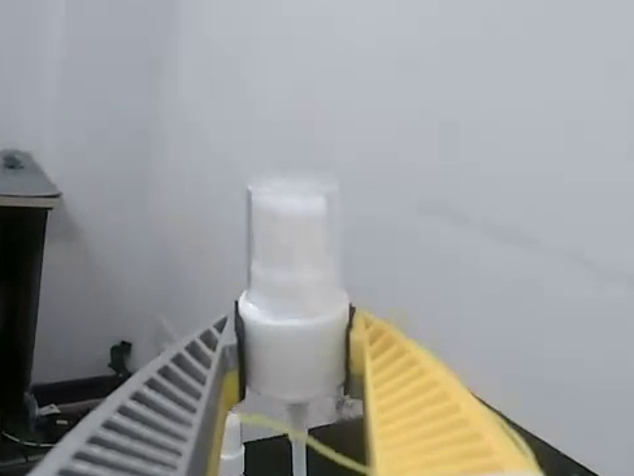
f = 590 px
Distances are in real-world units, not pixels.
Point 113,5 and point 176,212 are 1.5 ft apart.
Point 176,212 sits 4.3 ft from the camera.
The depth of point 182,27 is 4.1 ft.
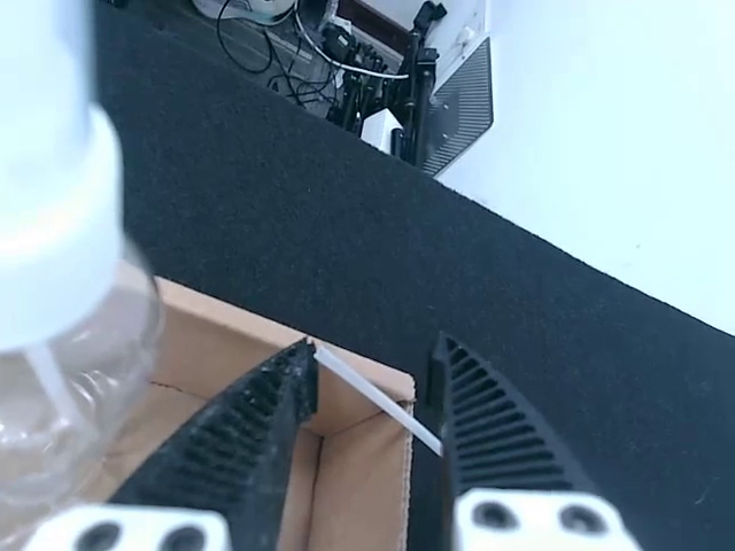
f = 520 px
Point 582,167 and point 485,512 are 1.5 ft apart.
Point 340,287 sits 0.6 ft from the camera.
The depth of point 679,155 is 1.3 ft.
